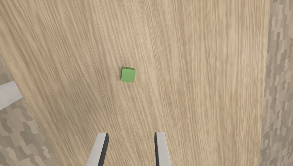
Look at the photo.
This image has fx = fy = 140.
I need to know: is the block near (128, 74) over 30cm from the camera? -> yes
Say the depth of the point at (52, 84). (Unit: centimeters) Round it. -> 38cm
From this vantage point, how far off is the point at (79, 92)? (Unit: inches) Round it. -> 16in
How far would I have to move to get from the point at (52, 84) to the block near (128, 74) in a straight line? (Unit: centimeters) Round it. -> 21cm
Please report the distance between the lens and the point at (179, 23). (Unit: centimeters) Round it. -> 42cm
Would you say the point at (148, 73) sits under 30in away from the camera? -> yes
